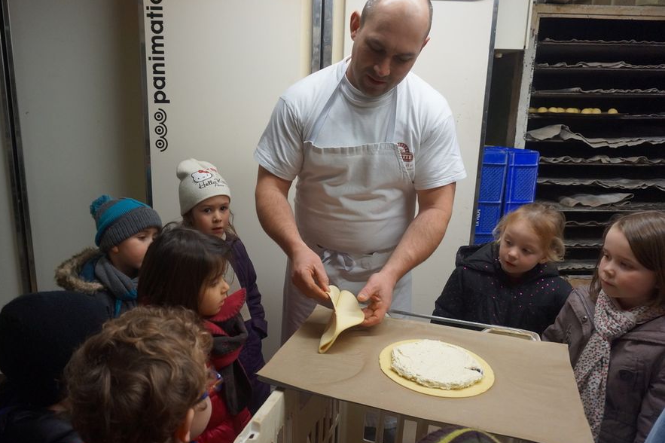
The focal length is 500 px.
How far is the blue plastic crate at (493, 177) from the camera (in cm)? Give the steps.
Opposite edges: (496, 146), (489, 202)
Physical size ≈ 24.5 cm
Apparent size = √((496 − 489)² + (202 − 146)²) = 56 px
Distance from the camera = focal length × physical size / apparent size = 500 × 24.5 / 56 = 218.8 cm
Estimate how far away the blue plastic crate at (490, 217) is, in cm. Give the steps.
Opposite edges: (488, 202), (488, 236)
Physical size ≈ 15.4 cm
Apparent size = 236 − 202 = 34 px
Distance from the camera = focal length × physical size / apparent size = 500 × 15.4 / 34 = 226.5 cm
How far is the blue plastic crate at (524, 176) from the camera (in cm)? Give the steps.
Opposite edges: (524, 149), (519, 205)
Physical size ≈ 24.5 cm
Apparent size = √((524 − 519)² + (205 − 149)²) = 56 px
Distance from the camera = focal length × physical size / apparent size = 500 × 24.5 / 56 = 218.8 cm
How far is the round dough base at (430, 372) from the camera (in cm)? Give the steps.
Opposite edges: (379, 357), (494, 380)
Physical size ≈ 22.7 cm
Apparent size = √((494 − 379)² + (380 − 357)²) = 117 px
Distance from the camera = focal length × physical size / apparent size = 500 × 22.7 / 117 = 97.0 cm
